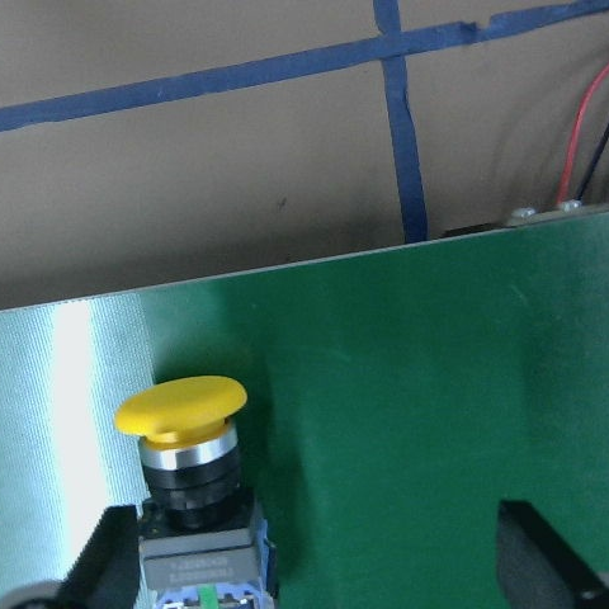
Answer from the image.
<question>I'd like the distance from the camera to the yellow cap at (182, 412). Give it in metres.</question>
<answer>0.167 m</answer>
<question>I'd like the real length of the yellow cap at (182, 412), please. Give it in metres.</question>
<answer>0.038 m</answer>
